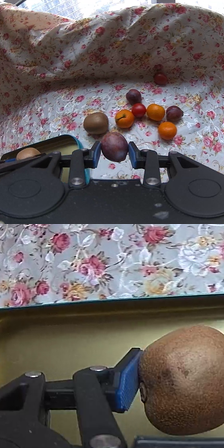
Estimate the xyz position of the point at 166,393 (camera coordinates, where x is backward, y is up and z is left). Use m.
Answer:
(-0.121, -0.024, -0.022)

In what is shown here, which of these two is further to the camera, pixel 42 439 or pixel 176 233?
pixel 176 233

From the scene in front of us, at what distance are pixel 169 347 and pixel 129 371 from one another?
0.067 feet

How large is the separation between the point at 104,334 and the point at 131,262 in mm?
79

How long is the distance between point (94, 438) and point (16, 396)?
42mm

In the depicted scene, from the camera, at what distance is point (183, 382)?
0.118 meters

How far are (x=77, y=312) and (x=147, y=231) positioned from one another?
0.114 m

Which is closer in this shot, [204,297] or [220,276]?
[204,297]

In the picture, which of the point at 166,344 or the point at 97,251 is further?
the point at 97,251

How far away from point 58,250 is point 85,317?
0.312ft

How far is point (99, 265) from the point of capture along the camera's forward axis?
12.01 inches

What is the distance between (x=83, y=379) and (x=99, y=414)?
2.5cm

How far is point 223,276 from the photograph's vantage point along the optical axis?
263 mm

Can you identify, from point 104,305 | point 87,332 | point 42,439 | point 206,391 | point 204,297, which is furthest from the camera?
point 87,332

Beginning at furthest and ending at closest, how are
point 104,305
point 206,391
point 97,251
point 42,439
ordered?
point 97,251
point 104,305
point 206,391
point 42,439

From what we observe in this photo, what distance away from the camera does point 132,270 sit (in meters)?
0.292

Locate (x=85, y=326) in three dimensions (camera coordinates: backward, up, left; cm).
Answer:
(-28.7, 0.9, 2.6)

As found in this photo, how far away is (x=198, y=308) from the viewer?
253 millimetres

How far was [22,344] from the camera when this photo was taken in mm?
302

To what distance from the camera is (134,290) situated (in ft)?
0.938

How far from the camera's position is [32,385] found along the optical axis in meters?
0.101

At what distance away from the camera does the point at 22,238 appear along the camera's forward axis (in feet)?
1.126

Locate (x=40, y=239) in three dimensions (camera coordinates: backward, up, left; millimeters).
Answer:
(-339, 110, 90)
